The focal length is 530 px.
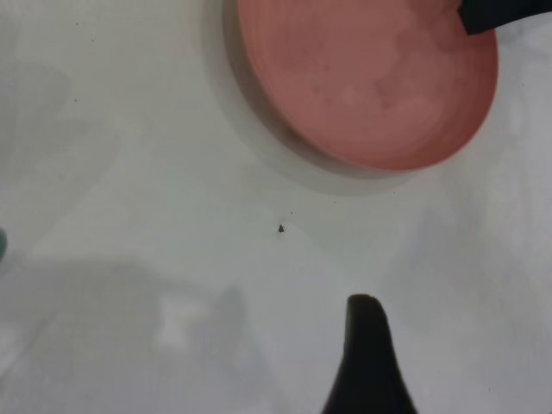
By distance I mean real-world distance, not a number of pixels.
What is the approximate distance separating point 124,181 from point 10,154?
0.196 feet

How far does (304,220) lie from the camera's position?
0.35 metres

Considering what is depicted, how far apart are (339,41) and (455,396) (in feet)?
0.86

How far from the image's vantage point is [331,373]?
340 millimetres

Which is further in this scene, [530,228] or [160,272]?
[530,228]

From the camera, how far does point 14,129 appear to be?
29.0 centimetres

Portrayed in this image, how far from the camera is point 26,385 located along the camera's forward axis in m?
0.28

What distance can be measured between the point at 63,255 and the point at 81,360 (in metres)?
0.06

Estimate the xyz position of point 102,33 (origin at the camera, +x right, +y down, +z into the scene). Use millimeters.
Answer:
(-106, -107, 315)

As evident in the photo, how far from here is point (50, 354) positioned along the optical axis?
0.28 m

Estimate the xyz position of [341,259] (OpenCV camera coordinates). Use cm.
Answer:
(4.0, 3.1, 35.6)

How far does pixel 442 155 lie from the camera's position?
36.2cm

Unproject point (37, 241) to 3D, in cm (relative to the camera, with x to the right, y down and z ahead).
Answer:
(-13.1, 1.5, 28.6)

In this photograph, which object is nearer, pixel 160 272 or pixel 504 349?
pixel 160 272

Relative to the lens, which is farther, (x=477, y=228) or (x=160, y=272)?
(x=477, y=228)

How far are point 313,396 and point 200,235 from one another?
12.4 centimetres

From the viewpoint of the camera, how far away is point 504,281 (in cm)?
40.7

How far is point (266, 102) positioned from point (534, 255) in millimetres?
247

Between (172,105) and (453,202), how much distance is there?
0.22 m

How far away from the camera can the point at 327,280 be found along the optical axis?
34.9 cm

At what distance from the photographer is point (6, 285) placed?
278mm
